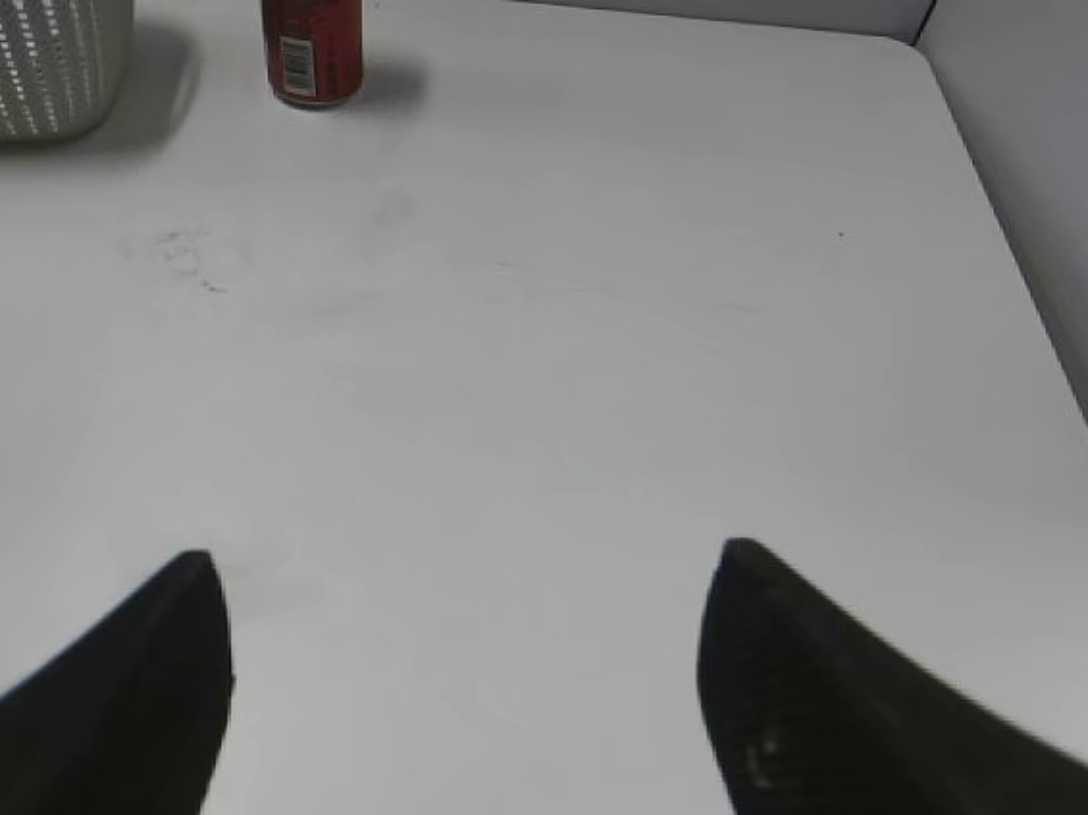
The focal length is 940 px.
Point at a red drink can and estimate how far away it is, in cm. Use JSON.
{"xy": [312, 37], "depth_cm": 50.3}
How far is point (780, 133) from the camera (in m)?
0.554
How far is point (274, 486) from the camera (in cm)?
38.1
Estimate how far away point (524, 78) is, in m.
0.571
